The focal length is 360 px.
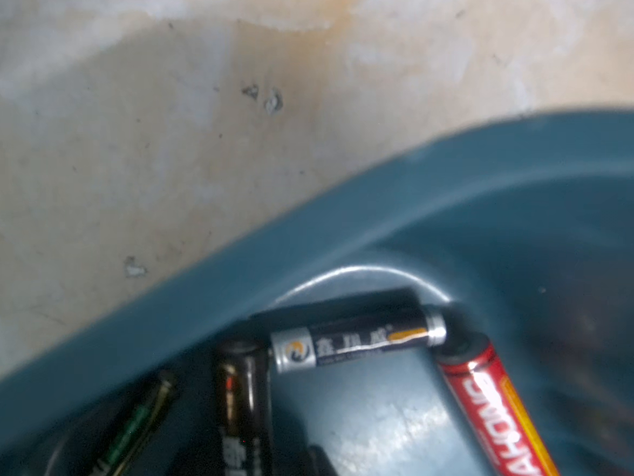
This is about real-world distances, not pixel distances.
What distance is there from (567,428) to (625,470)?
12mm

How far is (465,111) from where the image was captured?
10.5cm

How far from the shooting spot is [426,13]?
103 millimetres

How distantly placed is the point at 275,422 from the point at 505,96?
0.334 ft

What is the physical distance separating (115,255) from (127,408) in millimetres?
37

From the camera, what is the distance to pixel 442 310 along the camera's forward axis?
0.10m

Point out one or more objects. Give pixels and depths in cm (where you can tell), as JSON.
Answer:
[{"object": "storage box", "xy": [315, 226]}, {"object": "battery", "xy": [248, 416], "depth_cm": 8.3}]

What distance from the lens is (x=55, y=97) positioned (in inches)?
3.34

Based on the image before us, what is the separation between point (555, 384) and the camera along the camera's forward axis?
0.321 ft

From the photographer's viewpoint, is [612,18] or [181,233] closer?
[181,233]

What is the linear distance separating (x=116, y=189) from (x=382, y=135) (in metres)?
0.07

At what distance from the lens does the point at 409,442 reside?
10.1 cm

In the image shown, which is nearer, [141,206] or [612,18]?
[141,206]

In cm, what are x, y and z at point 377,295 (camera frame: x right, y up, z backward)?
(1.5, -1.4, -9.7)

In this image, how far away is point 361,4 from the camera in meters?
0.10

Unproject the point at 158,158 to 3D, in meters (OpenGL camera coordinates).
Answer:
(-0.041, 0.019, -0.090)

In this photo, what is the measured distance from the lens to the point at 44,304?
0.08 meters
